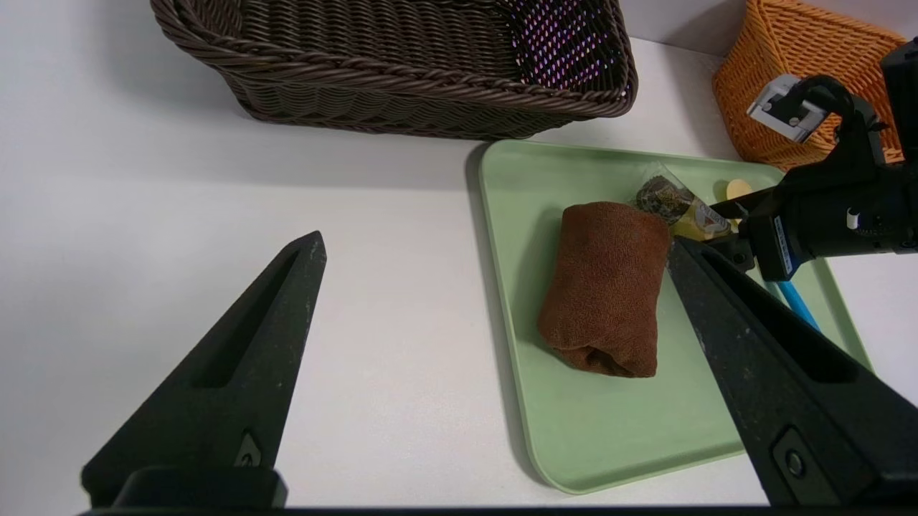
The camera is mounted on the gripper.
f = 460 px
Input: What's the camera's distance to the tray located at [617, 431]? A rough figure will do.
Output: approx. 0.33 m
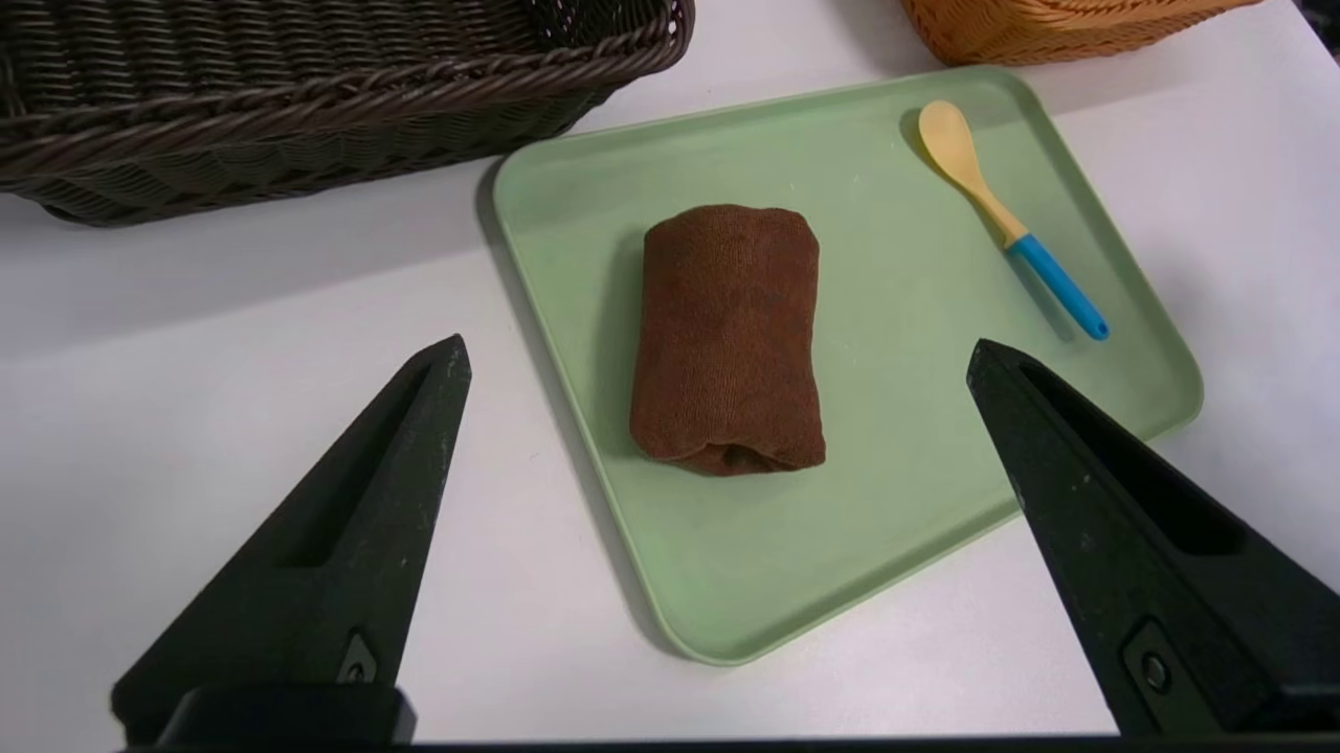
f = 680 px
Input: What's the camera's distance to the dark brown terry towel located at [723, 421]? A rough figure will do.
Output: approx. 0.27 m
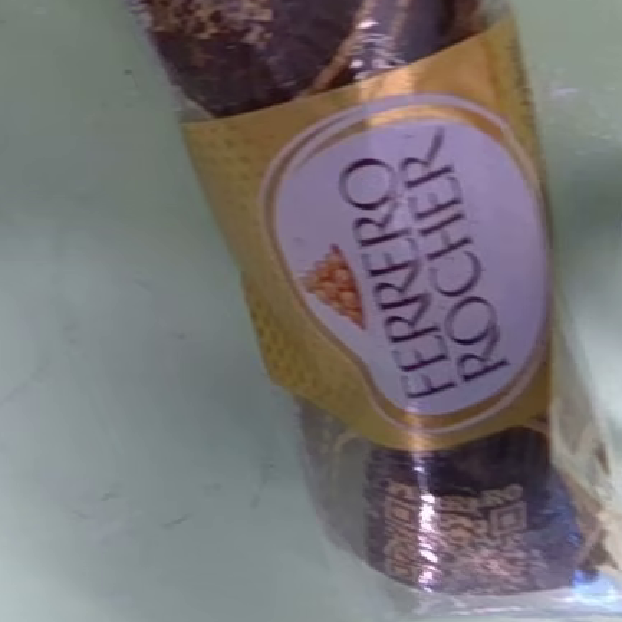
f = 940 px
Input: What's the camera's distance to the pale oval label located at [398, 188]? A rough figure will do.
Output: approx. 0.10 m
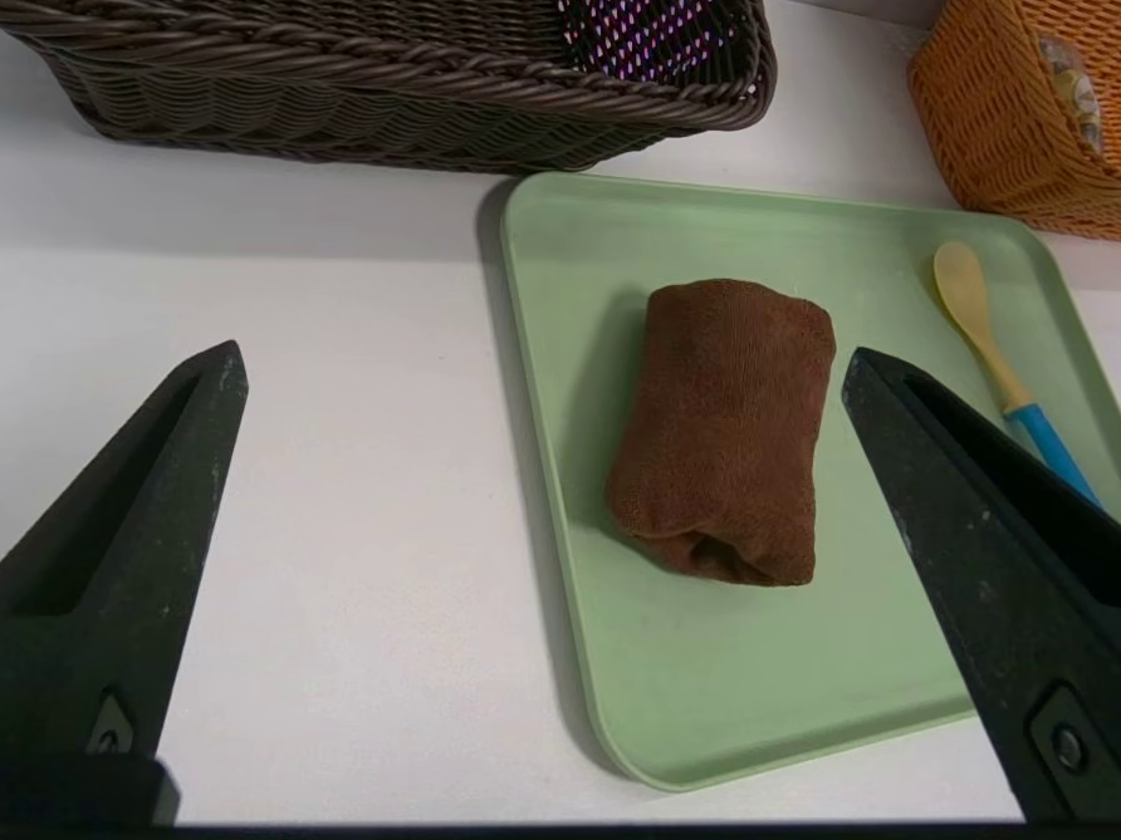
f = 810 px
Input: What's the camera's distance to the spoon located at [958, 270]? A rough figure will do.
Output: approx. 0.47 m
